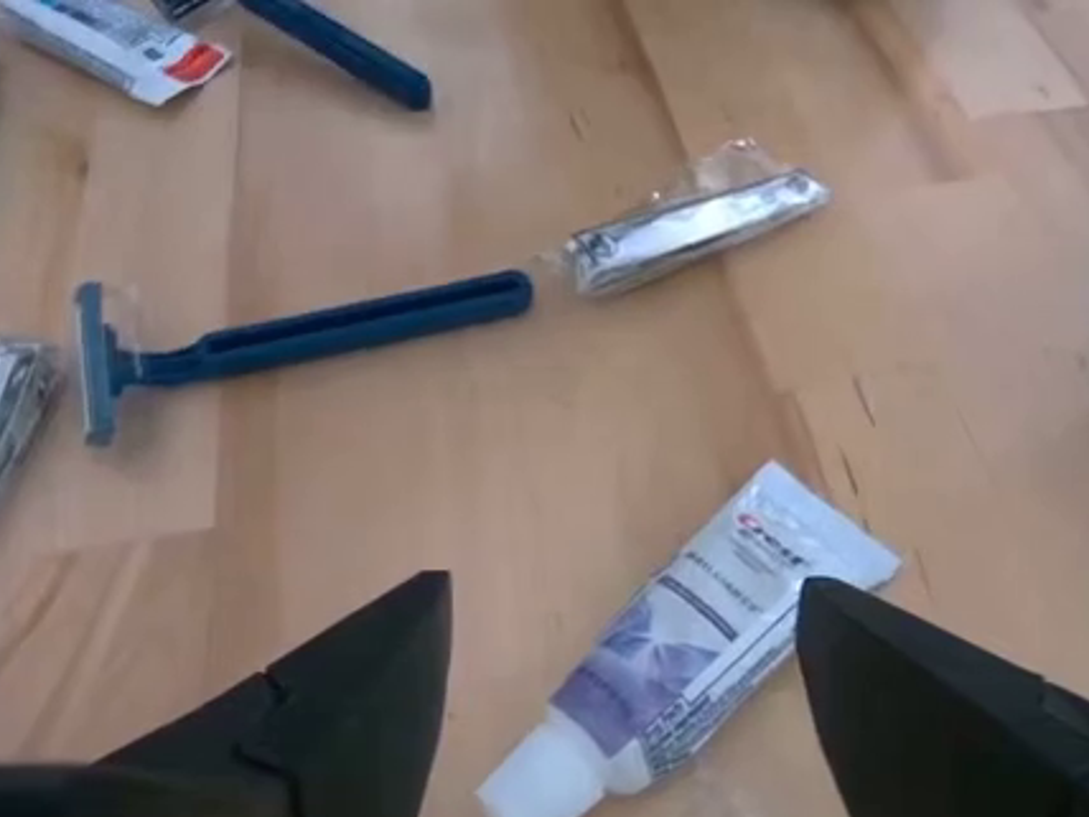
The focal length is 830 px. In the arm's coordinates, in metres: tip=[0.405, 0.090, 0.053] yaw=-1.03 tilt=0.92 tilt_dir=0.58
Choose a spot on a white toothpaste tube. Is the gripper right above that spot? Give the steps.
White toothpaste tube: pixel (685, 647)
Going straight down, the gripper lands at: (631, 701)
Offset right in the picture ≈ 0.011 m
Offset up in the picture ≈ 0.011 m
Picture right, in the arm's axes = (cos(yaw), sin(yaw)) = (cos(-1.03), sin(-1.03)) = (0.515, -0.857)
Picture up, in the arm's axes = (-sin(yaw), cos(yaw)) = (0.857, 0.515)
Move = offset right * picture right + offset up * picture up = 0.011 * (0.515, -0.857) + 0.011 * (0.857, 0.515) = (0.015, -0.004) m
New position = tip + move = (0.405, 0.090) + (0.015, -0.004) = (0.420, 0.086) m
Length of the move = sqrt(0.015^2 + (-0.004)^2) = 0.016 m
Lined up (within 0.02 m)? 0.016 < 0.02, so yes
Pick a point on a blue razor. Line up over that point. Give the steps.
Blue razor: pixel (288, 332)
Going straight down, the gripper lands at: (631, 701)
Offset right in the picture ≈ -0.083 m
Offset up in the picture ≈ 0.098 m
Picture right, in the arm's axes = (cos(yaw), sin(yaw)) = (cos(-1.03), sin(-1.03)) = (0.515, -0.857)
Picture up, in the arm's axes = (-sin(yaw), cos(yaw)) = (0.857, 0.515)
Move = offset right * picture right + offset up * picture up = -0.083 * (0.515, -0.857) + 0.098 * (0.857, 0.515) = (0.041, 0.122) m
New position = tip + move = (0.405, 0.090) + (0.041, 0.122) = (0.446, 0.212) m
Length of the move = sqrt(0.041^2 + 0.122^2) = 0.129 m
Lined up already (within 0.02 m)? 0.129 >= 0.02, so no
